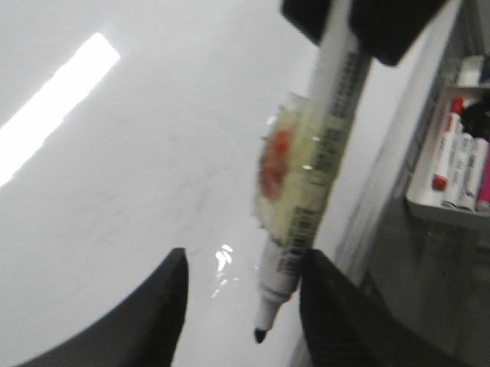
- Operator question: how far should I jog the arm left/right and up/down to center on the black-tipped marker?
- Right by 0.6 centimeters; down by 3.3 centimeters.
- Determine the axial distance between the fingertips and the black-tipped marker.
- Roughly 1.1 centimeters.
